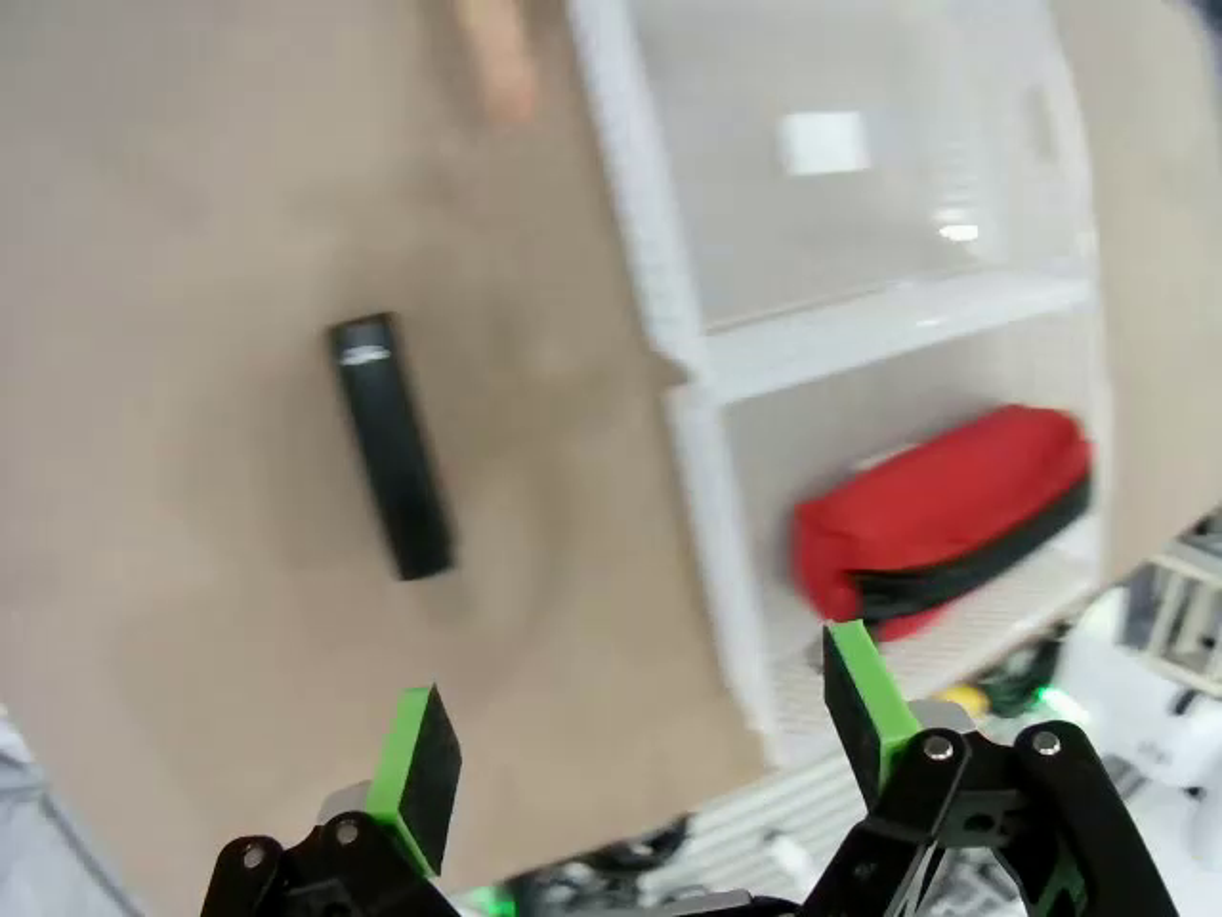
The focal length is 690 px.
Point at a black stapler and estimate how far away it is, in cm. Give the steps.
Pixel: (392, 449)
Opposite edges: (357, 319), (429, 577)
Size in pixels = sqrt((429 - 357)^2 + (577 - 319)^2) = 268 px
Real size ≈ 11.4 cm
Distance from the camera = focal length * real size / size in pixels = 690 * 11.4 / 268 = 29.4 cm
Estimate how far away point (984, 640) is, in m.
0.393
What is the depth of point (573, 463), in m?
0.353
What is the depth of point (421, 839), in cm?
10.4
